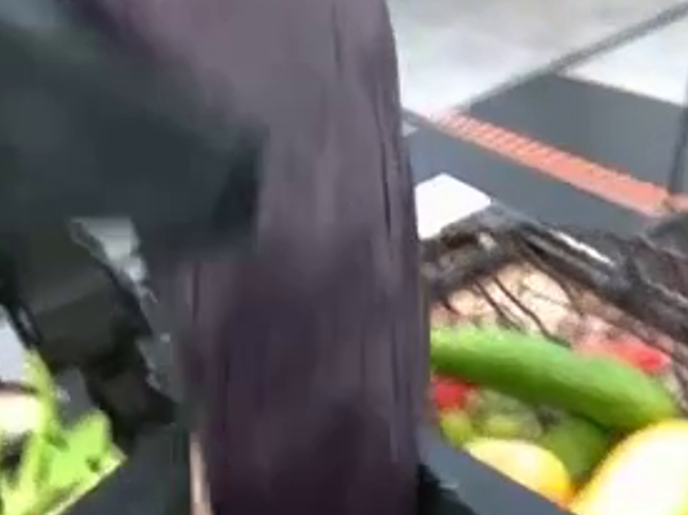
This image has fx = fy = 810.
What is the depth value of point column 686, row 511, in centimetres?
39.7
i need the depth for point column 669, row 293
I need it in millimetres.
591
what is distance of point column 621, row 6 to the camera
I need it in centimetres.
380.1
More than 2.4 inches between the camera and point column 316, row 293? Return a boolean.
true
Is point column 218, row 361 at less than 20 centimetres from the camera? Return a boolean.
true
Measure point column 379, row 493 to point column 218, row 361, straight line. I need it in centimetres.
2.2
